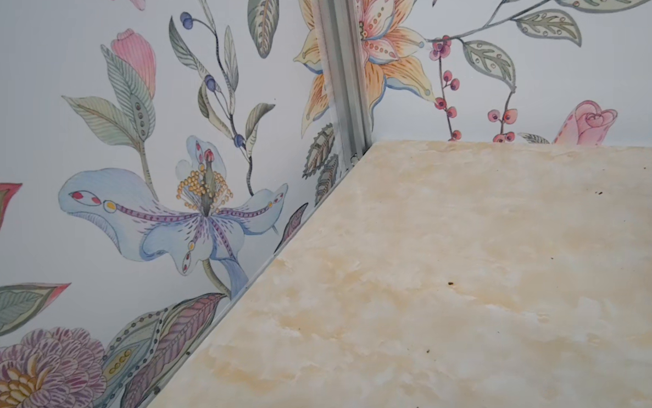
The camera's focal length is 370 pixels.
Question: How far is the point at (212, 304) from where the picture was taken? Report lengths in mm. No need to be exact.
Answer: 365 millimetres

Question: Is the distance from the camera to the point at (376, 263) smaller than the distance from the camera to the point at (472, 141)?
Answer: Yes

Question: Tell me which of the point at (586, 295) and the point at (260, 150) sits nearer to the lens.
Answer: The point at (586, 295)

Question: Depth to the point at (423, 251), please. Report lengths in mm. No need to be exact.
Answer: 317 millimetres

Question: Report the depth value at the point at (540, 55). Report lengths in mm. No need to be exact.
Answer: 408 millimetres

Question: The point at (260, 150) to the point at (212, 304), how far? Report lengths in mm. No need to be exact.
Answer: 159 millimetres

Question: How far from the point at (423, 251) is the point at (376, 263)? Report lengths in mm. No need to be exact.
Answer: 42 millimetres

